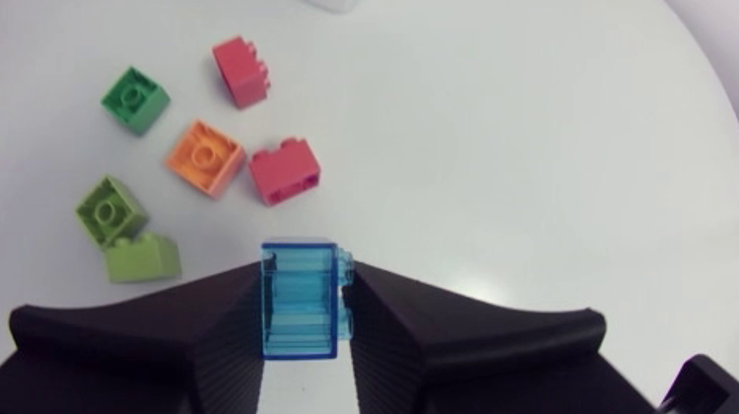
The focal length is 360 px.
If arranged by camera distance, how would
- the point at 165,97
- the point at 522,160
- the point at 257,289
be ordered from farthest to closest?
the point at 522,160 → the point at 165,97 → the point at 257,289

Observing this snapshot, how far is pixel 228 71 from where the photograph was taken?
0.578 feet

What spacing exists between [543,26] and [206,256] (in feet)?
1.039

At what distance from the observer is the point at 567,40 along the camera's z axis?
263mm

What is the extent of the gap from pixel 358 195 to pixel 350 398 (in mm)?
119

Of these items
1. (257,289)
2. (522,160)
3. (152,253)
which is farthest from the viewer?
(522,160)

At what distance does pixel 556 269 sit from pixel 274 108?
21.3cm

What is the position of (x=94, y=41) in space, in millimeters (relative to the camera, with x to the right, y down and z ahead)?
(-209, -125, 195)

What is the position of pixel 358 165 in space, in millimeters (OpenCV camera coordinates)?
(-6, -24, 210)

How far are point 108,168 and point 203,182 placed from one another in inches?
2.92

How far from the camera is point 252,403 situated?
77 mm

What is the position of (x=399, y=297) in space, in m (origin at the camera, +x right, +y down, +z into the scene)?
(0.006, 0.018, 0.070)

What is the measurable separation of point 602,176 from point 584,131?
0.121 ft

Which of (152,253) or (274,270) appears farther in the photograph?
(152,253)

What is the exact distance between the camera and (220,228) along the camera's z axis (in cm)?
19.0

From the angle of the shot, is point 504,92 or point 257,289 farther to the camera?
point 504,92

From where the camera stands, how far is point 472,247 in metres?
0.212

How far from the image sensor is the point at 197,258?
7.28 inches

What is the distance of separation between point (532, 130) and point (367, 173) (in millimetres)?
126

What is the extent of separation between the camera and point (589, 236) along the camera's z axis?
0.750 feet

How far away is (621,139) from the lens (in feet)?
0.826

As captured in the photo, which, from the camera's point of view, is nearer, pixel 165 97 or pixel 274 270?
pixel 274 270

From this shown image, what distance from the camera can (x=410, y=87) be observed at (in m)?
0.226
